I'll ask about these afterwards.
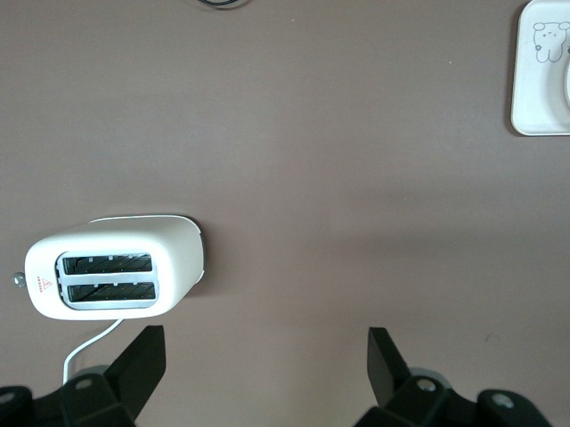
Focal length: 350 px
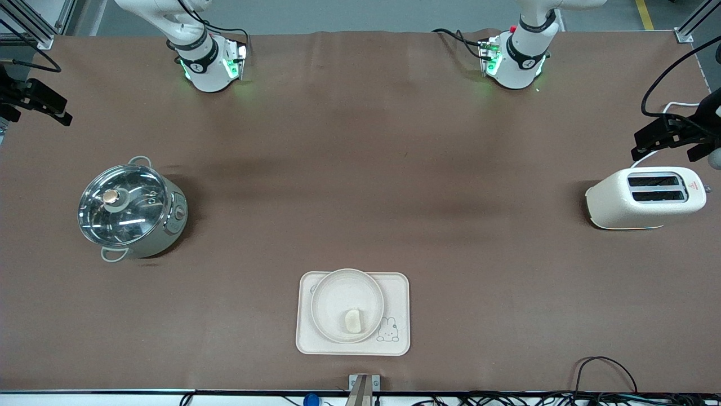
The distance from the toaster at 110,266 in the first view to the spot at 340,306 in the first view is 0.403 meters.
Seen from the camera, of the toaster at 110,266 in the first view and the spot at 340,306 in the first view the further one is the spot at 340,306 in the first view.
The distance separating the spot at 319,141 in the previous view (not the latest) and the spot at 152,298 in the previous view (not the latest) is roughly 0.372 meters.
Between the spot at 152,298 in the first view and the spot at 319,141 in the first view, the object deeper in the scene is the spot at 319,141 in the first view.
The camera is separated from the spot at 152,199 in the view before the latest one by 0.629 meters.
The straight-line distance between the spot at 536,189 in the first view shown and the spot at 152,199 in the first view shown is 0.694 meters.
